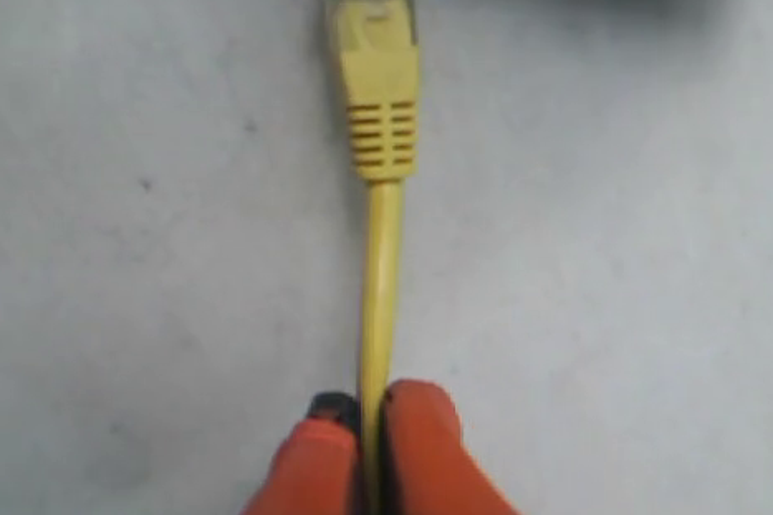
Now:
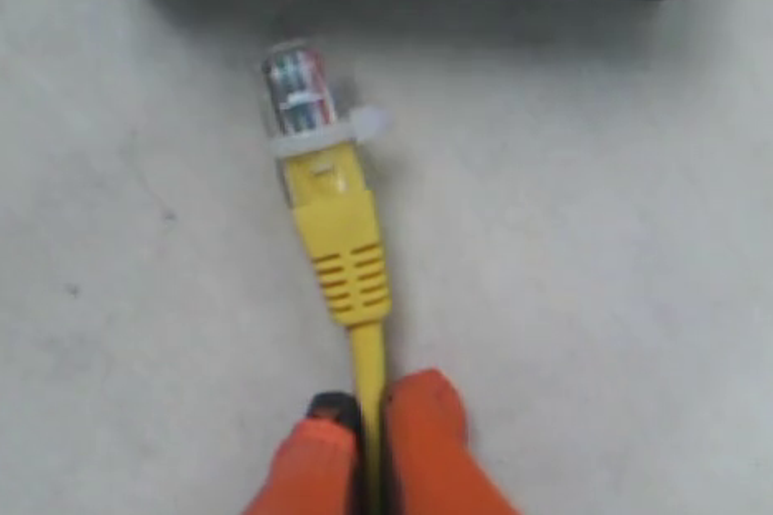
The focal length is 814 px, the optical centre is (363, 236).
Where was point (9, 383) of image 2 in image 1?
[52, 185]
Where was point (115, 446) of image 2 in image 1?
[149, 264]
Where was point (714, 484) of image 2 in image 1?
[621, 352]
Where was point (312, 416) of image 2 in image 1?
on the gripper
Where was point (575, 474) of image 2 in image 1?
[528, 334]
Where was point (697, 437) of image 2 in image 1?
[619, 314]
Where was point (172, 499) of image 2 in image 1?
[195, 322]
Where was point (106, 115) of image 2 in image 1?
out of view
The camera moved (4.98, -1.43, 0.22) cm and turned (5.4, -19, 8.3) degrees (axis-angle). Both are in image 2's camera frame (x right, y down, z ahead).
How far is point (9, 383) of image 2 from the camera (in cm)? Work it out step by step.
Same point in image 1: (52, 185)
Lens distortion: small
Corrected for the turn = (52, 185) rotated by (-5.4, 19, -8.3) degrees = (337, 287)
Disparity in x = 337 - 9 = 328 px
Pixels from centre = 337 - 363 = -26 px
Depth = (focal length · move right - pixels from centre · move ahead) / disparity = (814 · 4.98 - (-26) · 0.22) / 328 = (4053.72 - (-5.72)) / 328 = 4059.44 / 328 = 12.4 cm
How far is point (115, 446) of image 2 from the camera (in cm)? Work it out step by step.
Same point in image 1: (149, 264)
Lens distortion: small
Corrected for the turn = (149, 264) rotated by (-5.4, 19, -8.3) degrees = (434, 350)
Disparity in x = 434 - 115 = 319 px
Pixels from centre = 434 - 363 = 71 px
Depth = (focal length · move right - pixels from centre · move ahead) / disparity = (814 · 4.98 - 71 · 0.22) / 319 = (4053.72 - 15.62) / 319 = 4038.1 / 319 = 12.7 cm
